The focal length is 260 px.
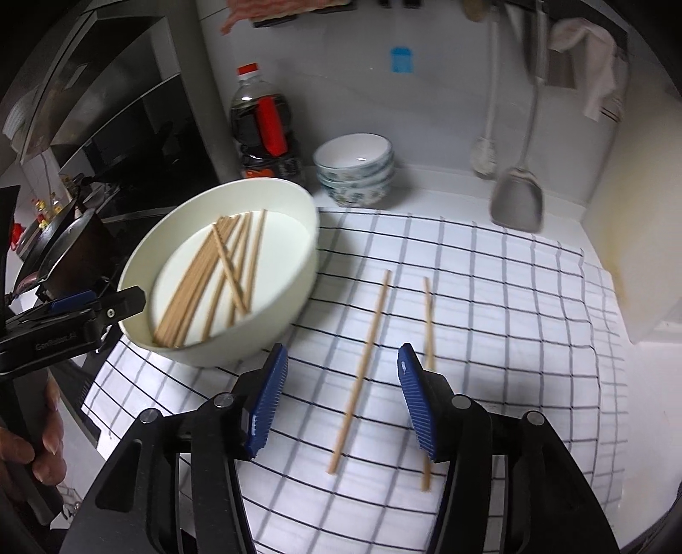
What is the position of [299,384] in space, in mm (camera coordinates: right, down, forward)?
(-43, 94, 251)

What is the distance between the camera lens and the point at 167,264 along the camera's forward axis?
35.5 centimetres

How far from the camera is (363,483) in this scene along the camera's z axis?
0.609 ft

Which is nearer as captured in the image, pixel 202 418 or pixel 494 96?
pixel 202 418

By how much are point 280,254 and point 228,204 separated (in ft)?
0.507

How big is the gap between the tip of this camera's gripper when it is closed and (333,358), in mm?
141

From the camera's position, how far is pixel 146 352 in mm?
280

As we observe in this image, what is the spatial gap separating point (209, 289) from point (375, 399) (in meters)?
0.242

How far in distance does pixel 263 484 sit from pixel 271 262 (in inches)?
10.16

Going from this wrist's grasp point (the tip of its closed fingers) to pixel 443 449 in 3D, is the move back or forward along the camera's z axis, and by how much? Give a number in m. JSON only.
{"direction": "back", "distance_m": 0.068}

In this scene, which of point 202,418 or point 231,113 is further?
point 231,113

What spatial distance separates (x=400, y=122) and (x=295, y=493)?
1.674 ft

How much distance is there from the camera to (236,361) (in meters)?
0.272

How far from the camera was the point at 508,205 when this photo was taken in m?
0.319

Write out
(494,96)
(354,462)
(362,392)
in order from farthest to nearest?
1. (494,96)
2. (362,392)
3. (354,462)

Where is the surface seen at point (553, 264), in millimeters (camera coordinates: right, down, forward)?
(304, -39, 286)

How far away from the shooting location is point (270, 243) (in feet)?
1.147

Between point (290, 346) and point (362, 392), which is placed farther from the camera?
point (290, 346)

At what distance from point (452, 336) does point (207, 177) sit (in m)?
0.502

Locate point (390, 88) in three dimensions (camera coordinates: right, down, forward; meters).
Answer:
(0.075, -0.316, 0.314)

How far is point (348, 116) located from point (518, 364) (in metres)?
0.439

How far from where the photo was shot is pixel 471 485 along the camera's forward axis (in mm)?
44

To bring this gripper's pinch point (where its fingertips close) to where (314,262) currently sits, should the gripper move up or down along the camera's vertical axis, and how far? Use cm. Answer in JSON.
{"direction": "up", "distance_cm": 6.7}

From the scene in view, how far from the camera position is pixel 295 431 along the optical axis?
22.1 cm

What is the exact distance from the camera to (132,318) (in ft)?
0.847

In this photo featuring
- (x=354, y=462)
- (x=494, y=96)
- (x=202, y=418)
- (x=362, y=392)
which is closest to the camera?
(x=202, y=418)

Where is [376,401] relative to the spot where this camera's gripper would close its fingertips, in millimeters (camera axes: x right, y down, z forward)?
(31, 69, 104)
